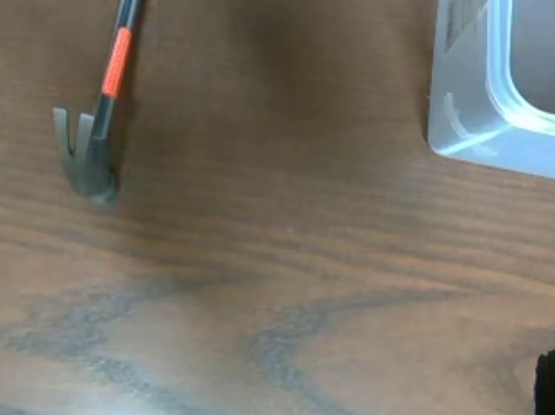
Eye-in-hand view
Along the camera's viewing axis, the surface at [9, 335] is 26.1 cm out.
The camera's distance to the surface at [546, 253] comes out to 29.8 cm.
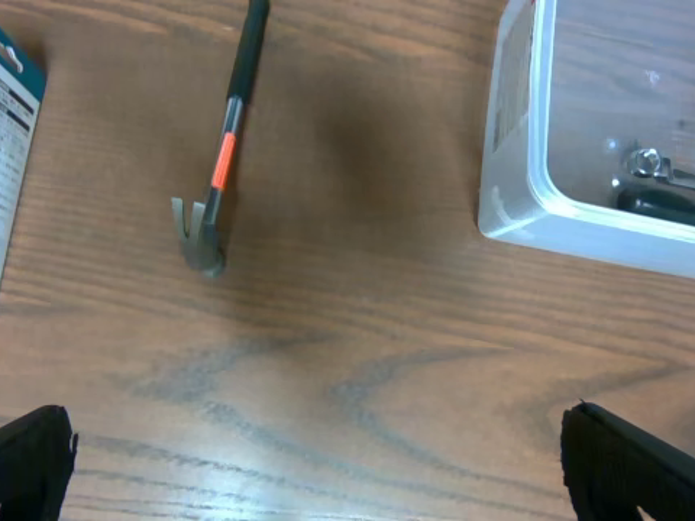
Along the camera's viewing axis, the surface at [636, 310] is 29.8 cm out.
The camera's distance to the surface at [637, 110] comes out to 32.4 cm.
